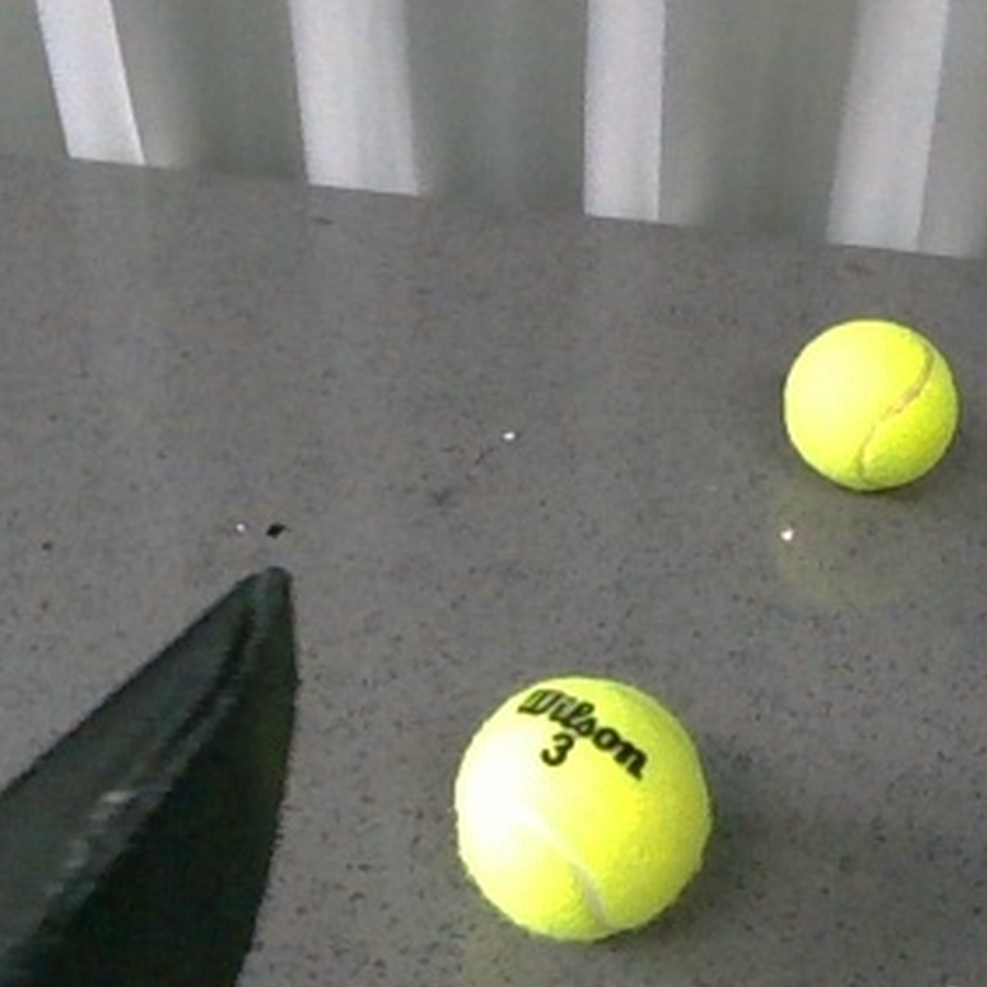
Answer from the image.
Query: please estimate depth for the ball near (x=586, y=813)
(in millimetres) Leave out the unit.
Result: 350
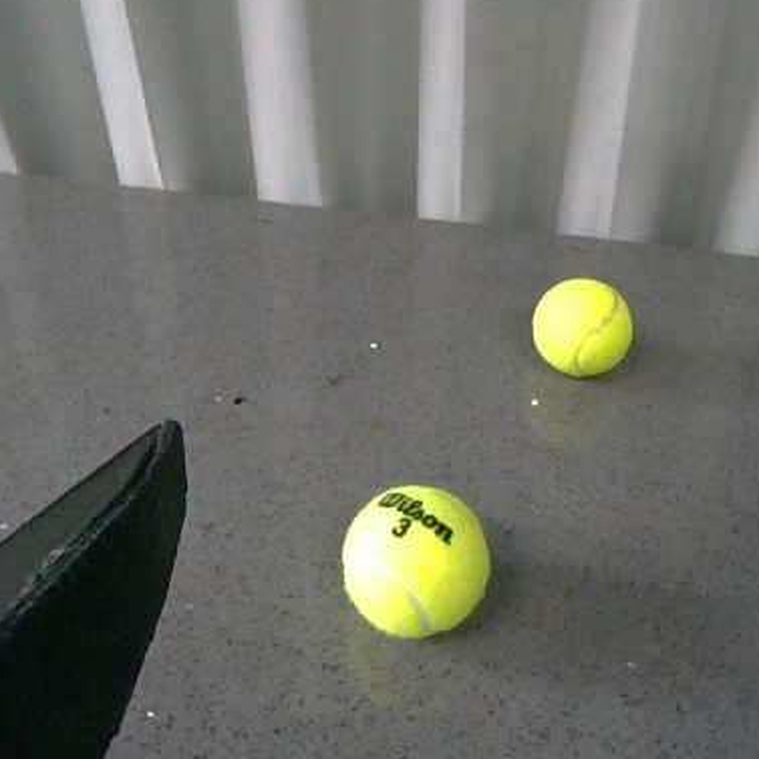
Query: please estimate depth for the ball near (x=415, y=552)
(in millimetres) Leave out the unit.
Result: 348
